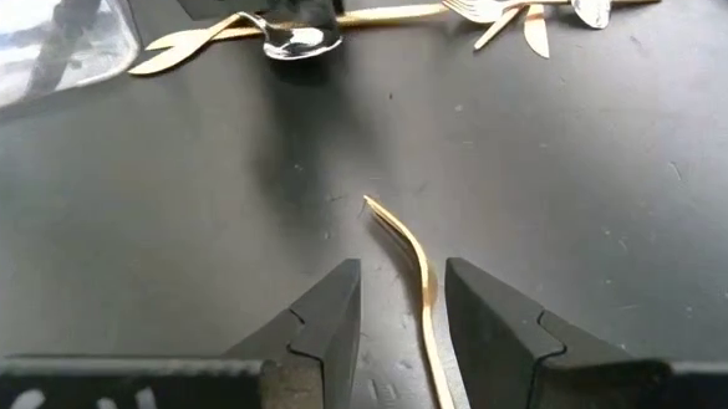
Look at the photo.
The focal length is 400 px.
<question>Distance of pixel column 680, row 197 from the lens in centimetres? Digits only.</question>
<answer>22.9</answer>
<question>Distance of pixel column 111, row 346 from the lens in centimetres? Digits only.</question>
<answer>18.1</answer>
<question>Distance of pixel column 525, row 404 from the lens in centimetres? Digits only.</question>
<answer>6.1</answer>
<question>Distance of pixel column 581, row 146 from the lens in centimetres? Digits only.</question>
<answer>24.7</answer>
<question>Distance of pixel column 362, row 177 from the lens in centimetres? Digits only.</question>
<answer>23.1</answer>
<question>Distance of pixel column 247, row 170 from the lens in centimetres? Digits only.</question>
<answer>23.1</answer>
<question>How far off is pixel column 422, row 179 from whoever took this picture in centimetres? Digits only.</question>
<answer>23.1</answer>
